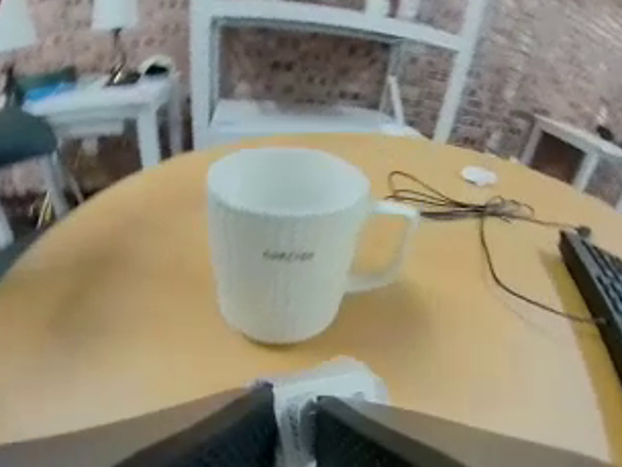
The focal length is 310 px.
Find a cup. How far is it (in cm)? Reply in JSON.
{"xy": [268, 274], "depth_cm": 13.8}
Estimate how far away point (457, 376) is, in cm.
16.8
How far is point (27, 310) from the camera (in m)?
0.170
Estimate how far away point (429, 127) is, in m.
1.748
